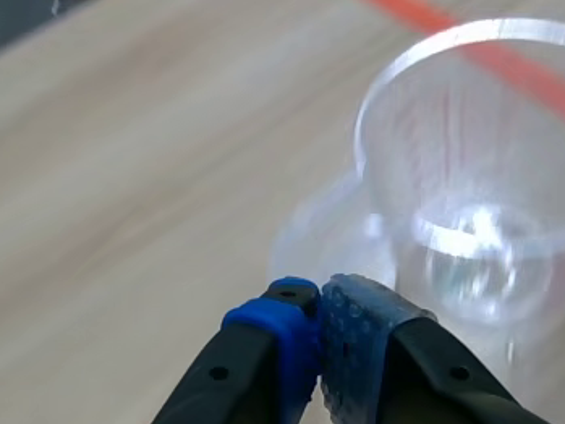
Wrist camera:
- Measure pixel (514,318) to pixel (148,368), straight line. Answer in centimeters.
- Approximately 15.6 centimeters.
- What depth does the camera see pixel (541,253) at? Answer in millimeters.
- Roughly 267 millimeters.
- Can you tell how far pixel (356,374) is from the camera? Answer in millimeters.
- Approximately 103 millimeters.
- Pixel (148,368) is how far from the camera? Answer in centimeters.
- The depth is 27.3 centimeters.
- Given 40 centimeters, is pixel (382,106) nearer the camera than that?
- Yes.
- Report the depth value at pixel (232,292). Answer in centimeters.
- 29.1 centimeters, roughly.
